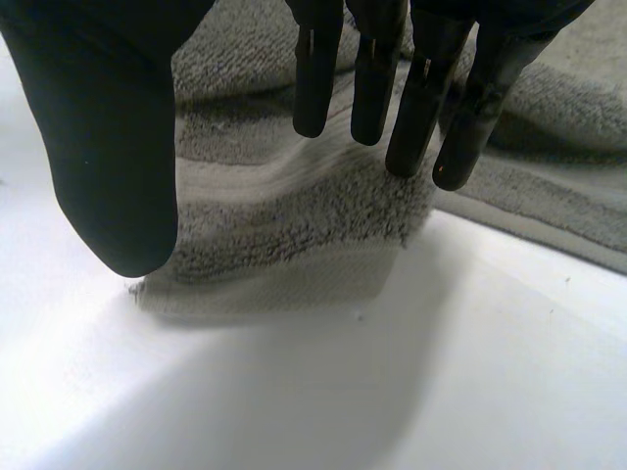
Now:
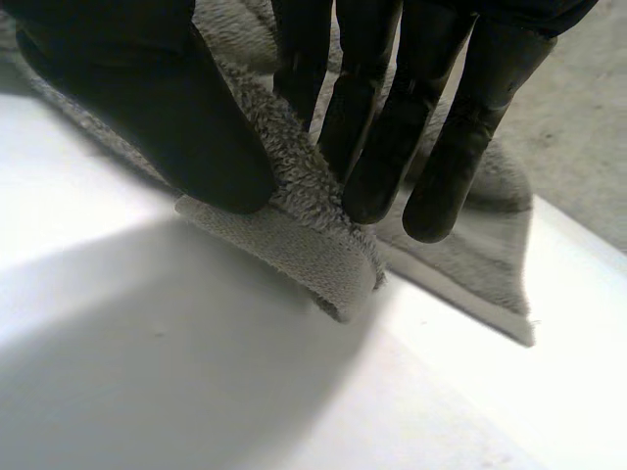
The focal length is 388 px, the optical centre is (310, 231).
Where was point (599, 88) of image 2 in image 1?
out of view
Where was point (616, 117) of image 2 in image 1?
out of view
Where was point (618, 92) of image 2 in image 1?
out of view
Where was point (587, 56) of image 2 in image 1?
out of view
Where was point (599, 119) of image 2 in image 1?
out of view
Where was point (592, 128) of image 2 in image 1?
out of view
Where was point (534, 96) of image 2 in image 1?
out of view
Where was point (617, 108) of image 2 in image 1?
out of view
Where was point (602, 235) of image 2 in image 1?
out of view
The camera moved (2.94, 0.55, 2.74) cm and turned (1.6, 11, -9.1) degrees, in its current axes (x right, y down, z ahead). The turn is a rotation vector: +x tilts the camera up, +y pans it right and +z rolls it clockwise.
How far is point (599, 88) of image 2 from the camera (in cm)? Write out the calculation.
Match in image 1: out of view, so can't triangulate
Depth ≈ 52.5 cm
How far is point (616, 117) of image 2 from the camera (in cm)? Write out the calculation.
Match in image 1: out of view, so can't triangulate
Depth ≈ 52.3 cm
